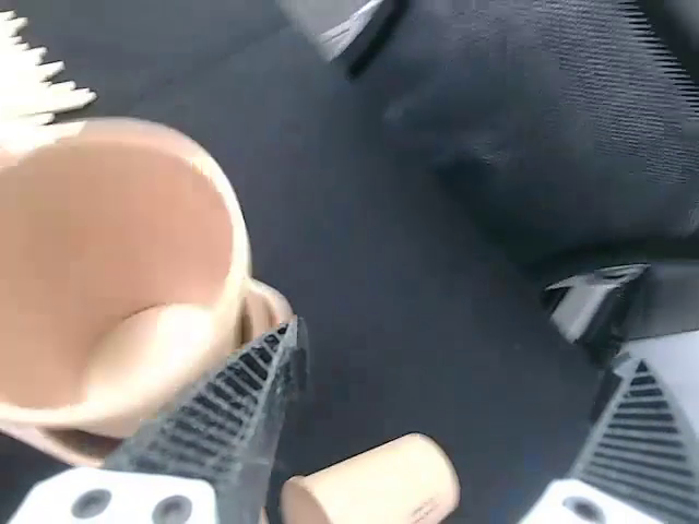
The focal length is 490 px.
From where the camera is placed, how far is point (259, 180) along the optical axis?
14.92 inches

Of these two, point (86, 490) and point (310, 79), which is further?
point (310, 79)

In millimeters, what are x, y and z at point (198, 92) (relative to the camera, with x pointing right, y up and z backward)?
(-113, 127, -387)

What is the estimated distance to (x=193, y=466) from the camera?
8.4 centimetres

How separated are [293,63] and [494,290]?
257mm

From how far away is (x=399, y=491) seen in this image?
0.900 feet

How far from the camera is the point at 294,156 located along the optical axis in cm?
39.6

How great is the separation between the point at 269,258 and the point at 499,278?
0.196 m

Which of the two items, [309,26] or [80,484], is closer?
[80,484]

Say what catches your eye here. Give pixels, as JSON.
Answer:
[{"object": "tilted paper cup", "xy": [110, 284]}]

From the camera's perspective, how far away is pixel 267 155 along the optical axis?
0.388 metres

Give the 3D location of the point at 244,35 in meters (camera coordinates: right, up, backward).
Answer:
(-0.083, 0.184, -0.418)

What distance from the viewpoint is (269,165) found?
386mm

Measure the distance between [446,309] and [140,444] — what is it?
0.328 m

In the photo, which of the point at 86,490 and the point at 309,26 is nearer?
the point at 86,490

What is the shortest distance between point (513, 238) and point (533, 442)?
0.174 m

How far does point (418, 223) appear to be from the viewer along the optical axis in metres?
0.412

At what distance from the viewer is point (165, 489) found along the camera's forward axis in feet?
0.245
